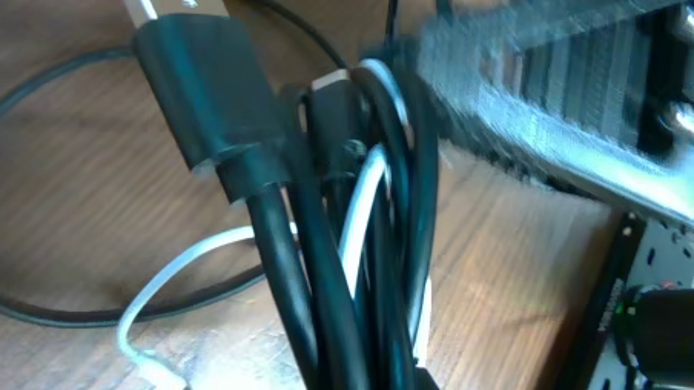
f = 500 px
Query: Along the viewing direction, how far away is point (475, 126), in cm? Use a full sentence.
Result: Relative to the camera, point (475, 126) sits at a depth of 10.7 cm.
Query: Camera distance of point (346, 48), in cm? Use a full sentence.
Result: The distance from the camera to point (346, 48) is 29.3 cm.
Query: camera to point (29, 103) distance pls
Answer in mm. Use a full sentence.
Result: Seen from the camera, point (29, 103) lies at a depth of 210 mm.
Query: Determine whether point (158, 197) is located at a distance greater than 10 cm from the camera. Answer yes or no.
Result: yes
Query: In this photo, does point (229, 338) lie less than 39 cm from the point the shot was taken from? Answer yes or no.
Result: yes
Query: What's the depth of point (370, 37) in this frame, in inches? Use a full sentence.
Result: Relative to the camera, point (370, 37) sits at a depth of 11.9 in.
